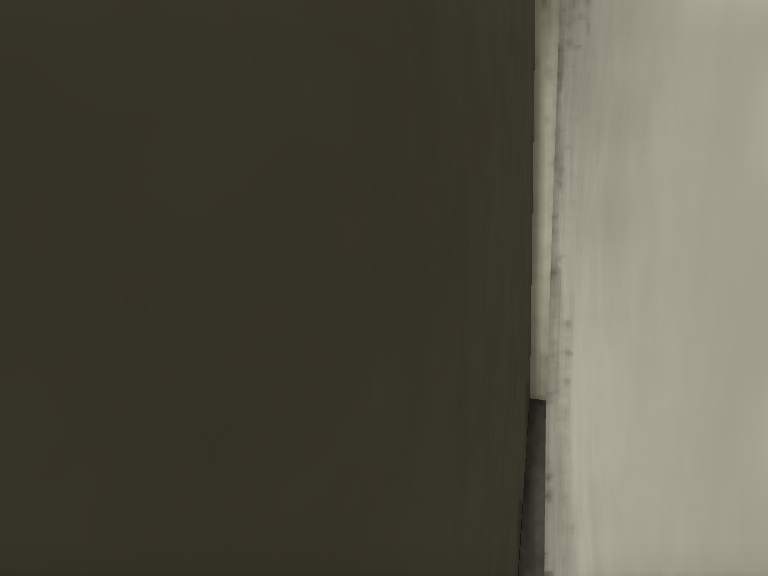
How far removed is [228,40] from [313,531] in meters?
0.141

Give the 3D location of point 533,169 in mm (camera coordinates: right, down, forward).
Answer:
(776, -615, 1985)

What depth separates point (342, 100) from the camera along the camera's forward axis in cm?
13.5

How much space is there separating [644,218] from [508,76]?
0.655m

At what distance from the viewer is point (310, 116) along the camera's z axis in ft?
0.385

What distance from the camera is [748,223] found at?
6.7cm

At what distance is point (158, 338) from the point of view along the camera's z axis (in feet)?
0.239

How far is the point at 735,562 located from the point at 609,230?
0.577 feet

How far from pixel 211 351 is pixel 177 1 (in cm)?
7.1

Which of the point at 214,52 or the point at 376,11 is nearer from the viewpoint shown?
the point at 214,52

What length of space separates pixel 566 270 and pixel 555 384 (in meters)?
0.446

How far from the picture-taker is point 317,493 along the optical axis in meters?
0.127

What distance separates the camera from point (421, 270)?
0.227 m

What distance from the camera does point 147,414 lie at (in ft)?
0.233

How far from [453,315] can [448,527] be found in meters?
0.175

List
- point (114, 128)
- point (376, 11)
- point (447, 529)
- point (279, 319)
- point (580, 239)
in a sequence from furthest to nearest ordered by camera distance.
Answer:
1. point (580, 239)
2. point (447, 529)
3. point (376, 11)
4. point (279, 319)
5. point (114, 128)

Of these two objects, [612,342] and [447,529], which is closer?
[612,342]

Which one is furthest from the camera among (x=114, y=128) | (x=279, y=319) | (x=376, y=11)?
(x=376, y=11)

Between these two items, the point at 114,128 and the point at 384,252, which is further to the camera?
the point at 384,252

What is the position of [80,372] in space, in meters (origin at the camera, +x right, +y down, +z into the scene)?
(-0.048, 0.013, 0.061)

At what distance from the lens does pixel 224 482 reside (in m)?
0.089

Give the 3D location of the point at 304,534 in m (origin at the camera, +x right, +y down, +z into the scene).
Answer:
(-0.025, 0.077, 0.120)

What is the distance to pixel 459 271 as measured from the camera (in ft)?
1.080
